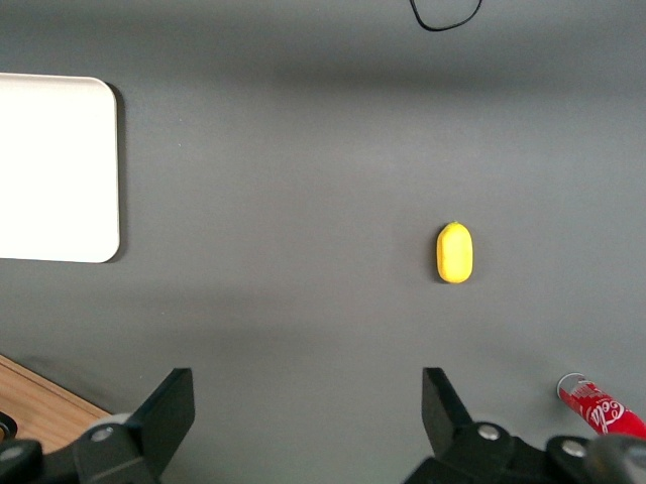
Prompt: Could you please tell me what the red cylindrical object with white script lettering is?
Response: It appears to be a Coca-Cola can lying on its side.

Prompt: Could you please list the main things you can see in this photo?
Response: White tray-like panel, yellow object, red can, wooden item, black cable, gripper fingers.

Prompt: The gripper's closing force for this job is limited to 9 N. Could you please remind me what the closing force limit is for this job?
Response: The closing force limit is 9 N.

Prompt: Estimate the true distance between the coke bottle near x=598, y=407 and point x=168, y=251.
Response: The coke bottle near x=598, y=407 and point x=168, y=251 sit about 65.2 cm from each other.

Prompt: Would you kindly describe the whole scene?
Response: The camera looks down on a plain grey surface with a few widely spaced items on it. A white rounded panel sits at the upper left, a small yellow object is right of centre, and a red drink container lies at the lower right. Black gripper fingers reach in from the bottom, near a wooden item in the lower left corner.

